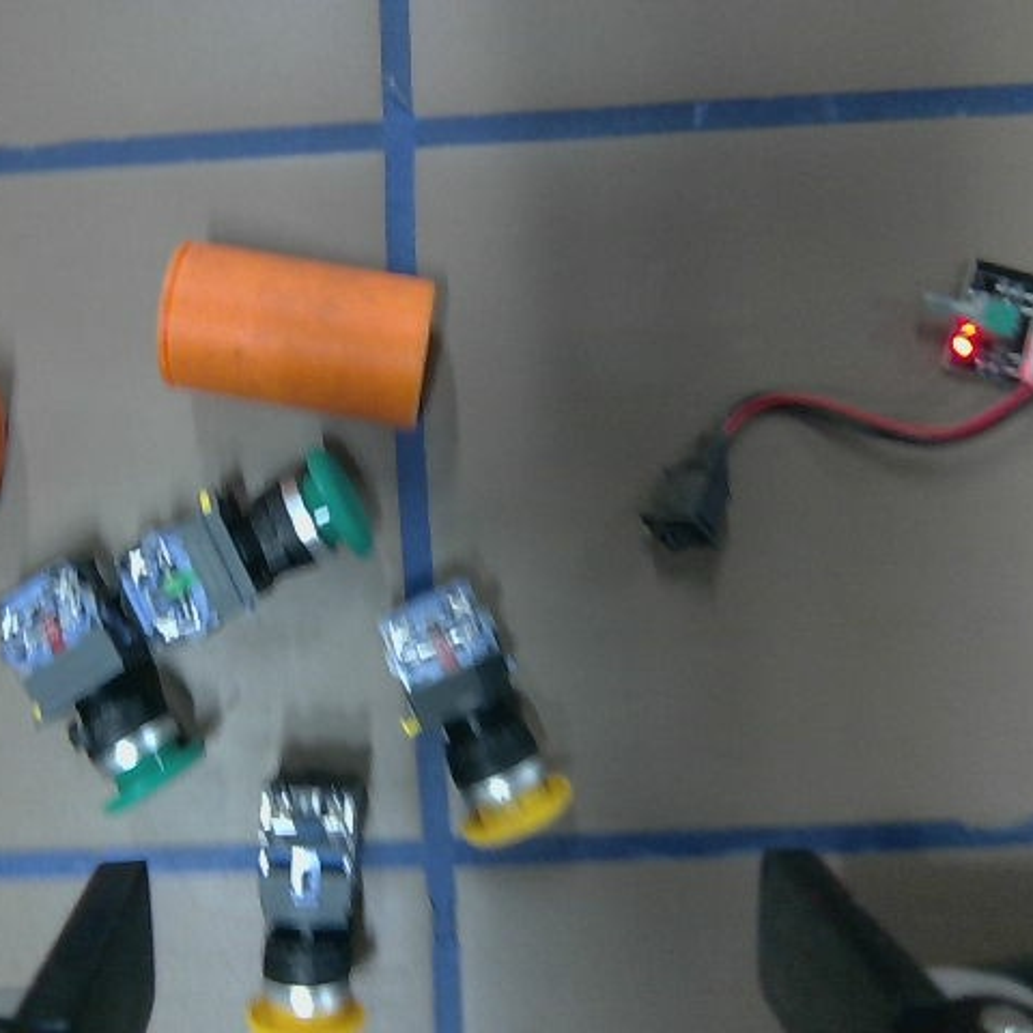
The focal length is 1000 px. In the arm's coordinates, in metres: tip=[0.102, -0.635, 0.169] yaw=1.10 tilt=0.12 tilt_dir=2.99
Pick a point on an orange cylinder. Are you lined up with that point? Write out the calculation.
Orange cylinder: at (270, 328)
Where the gripper would land: (433, 703)
Offset right in the picture ~ -0.047 m
Offset up in the picture ~ 0.116 m
Picture right, in the arm's axes = (cos(yaw), sin(yaw)) = (cos(1.10), sin(1.10)) = (0.454, 0.891)
Picture up, in the arm's axes = (-sin(yaw), cos(yaw)) = (-0.891, 0.454)
Move = offset right * picture right + offset up * picture up = -0.047 * (0.454, 0.891) + 0.116 * (-0.891, 0.454) = (-0.125, 0.011) m
New position = tip + move = (0.102, -0.635) + (-0.125, 0.011) = (-0.023, -0.624) m
Length of the move = sqrt((-0.125)**2 + 0.011**2) = 0.125 m
Lined up (within 0.02 m)? 0.125 >= 0.02, so no
